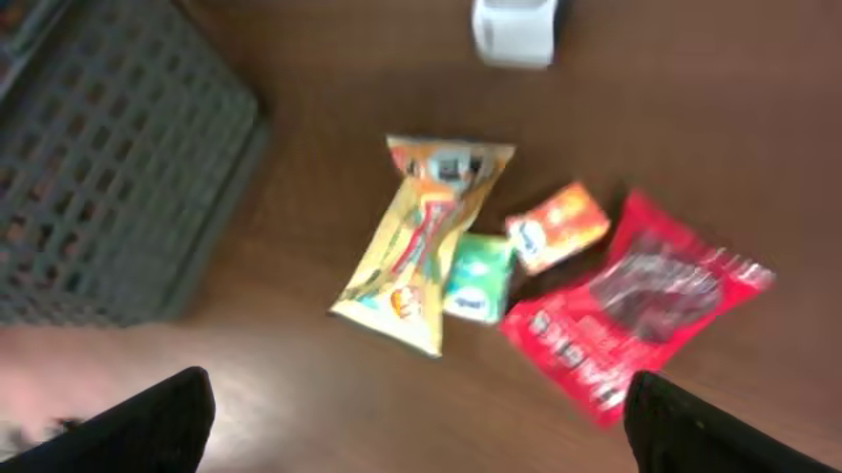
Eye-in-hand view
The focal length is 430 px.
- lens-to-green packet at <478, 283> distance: 37.8 cm.
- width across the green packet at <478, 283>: 5.1 cm.
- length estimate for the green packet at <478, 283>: 7.7 cm.
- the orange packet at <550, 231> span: 7.9 cm.
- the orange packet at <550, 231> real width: 5.0 cm.
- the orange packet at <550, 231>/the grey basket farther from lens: The grey basket.
